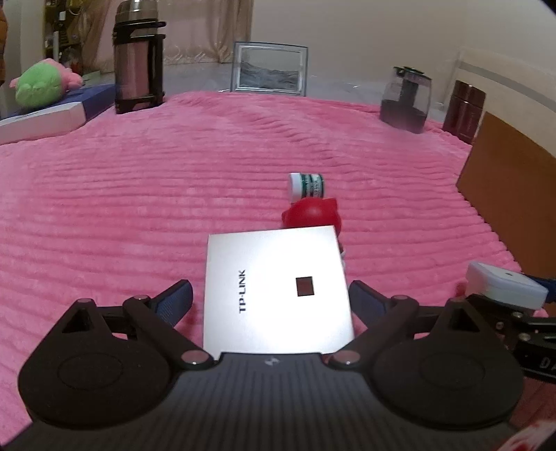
Question: Seen from the camera, which is farther off, the spot at (63,206) or the spot at (324,422)?
Answer: spot at (63,206)

Question: depth check: the spot at (479,169) vs the spot at (101,323), which is farther
Answer: spot at (479,169)

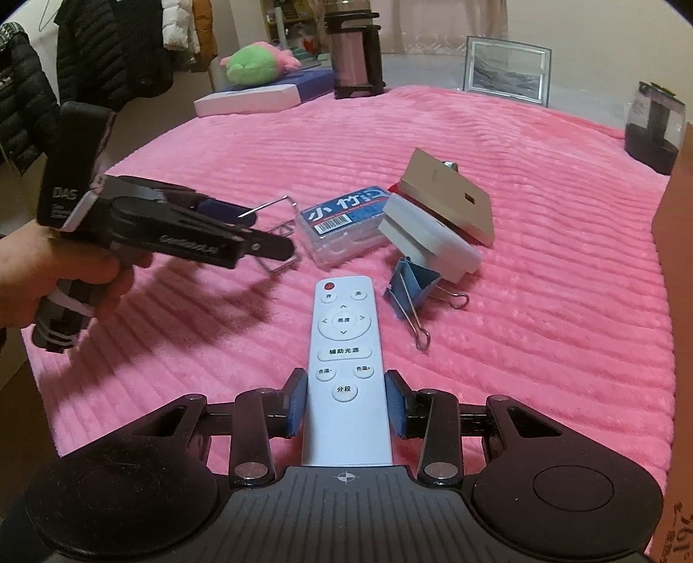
Question: Seen from the camera, which is farther off, the spot at (184,484) or the spot at (98,312)?
Answer: spot at (98,312)

Question: depth check: the spot at (371,60) vs the spot at (335,336), which is farther
Answer: spot at (371,60)

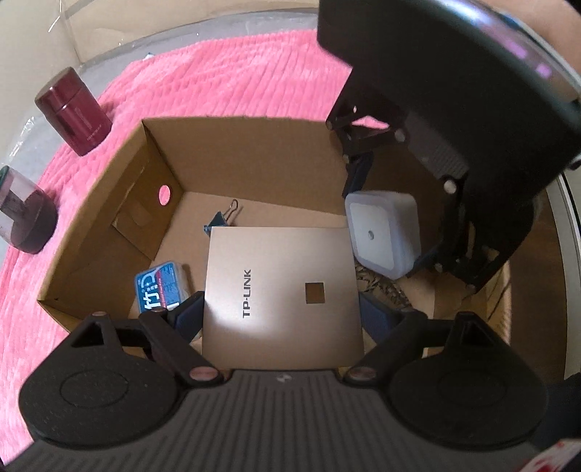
Question: Seen from the camera, which is farther off, the spot at (148,196) or the spot at (204,196)?
Answer: spot at (204,196)

Question: depth check: the spot at (157,254) vs the spot at (81,251), which is farther
Answer: spot at (157,254)

